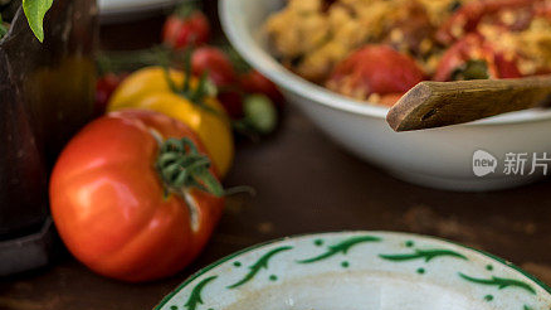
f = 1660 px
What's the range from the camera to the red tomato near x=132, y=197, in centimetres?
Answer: 88.1 centimetres.
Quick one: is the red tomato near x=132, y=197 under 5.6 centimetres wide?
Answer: No
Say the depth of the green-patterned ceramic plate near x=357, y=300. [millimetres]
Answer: About 870 millimetres from the camera.
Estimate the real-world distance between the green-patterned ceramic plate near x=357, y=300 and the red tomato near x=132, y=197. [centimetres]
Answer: Around 13.2 centimetres.
